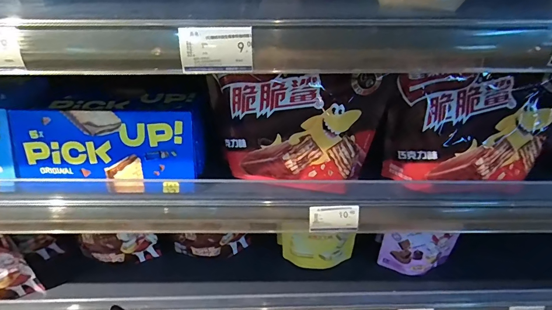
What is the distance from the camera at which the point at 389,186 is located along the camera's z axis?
0.452 m

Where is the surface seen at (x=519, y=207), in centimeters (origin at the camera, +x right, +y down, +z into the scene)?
(32.5, 7.0, 46.0)

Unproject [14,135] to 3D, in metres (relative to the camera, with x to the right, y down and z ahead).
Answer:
(-0.321, -0.024, 0.422)

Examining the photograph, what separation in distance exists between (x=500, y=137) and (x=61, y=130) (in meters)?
0.543

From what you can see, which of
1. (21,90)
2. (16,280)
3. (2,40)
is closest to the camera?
(2,40)

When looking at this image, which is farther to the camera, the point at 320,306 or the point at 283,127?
the point at 320,306

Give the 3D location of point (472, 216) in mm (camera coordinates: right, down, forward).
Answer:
(267, 83, 466)

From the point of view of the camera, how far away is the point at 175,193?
445 millimetres

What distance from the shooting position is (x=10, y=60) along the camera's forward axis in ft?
1.015

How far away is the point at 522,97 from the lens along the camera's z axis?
422 mm

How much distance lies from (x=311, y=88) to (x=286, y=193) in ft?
0.460

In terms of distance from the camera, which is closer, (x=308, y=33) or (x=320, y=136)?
(x=308, y=33)

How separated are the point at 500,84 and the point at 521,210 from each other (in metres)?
0.175

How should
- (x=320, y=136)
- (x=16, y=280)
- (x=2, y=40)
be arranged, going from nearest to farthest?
(x=2, y=40)
(x=320, y=136)
(x=16, y=280)

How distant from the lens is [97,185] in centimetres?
44.0

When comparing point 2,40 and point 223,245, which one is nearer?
point 2,40

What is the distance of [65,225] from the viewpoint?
0.467 m

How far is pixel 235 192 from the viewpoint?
453 millimetres

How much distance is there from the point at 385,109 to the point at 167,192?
300 millimetres

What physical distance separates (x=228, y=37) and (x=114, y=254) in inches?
19.31

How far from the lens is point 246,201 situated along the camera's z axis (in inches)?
18.10

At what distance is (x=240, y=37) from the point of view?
31.2cm

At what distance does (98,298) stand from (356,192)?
0.464m
